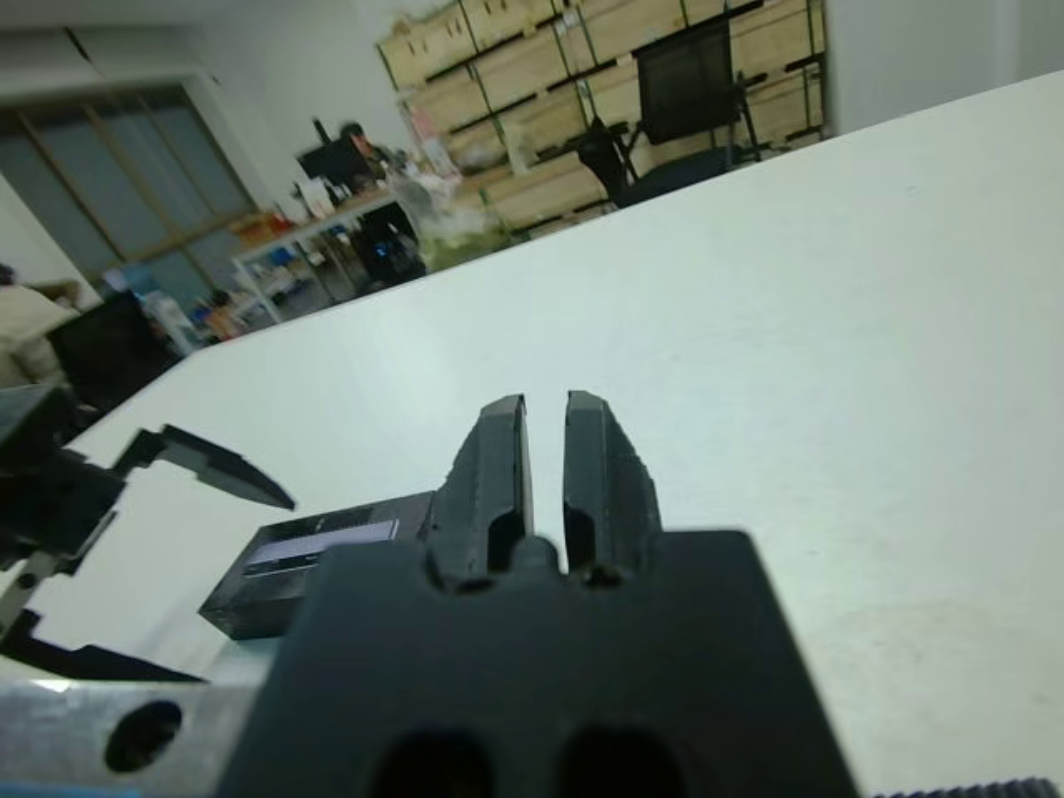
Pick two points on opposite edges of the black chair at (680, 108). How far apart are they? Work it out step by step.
Actual size ≈ 69.2 cm
Opposite edges: (580, 144), (744, 87)
Apparent size = √((744 − 580)² + (144 − 87)²) = 174 px
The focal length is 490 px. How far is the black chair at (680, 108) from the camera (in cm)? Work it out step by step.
Distance from the camera = focal length × actual size ÷ apparent size = 490 × 69.2 ÷ 174 = 194.9 cm
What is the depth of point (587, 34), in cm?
223.9
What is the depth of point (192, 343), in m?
3.48
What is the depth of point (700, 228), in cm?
47.7
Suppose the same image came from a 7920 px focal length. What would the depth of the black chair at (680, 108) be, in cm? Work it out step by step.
Distance from the camera = focal length × actual size ÷ apparent size = 7920 × 69.2 ÷ 174 = 3149.8 cm
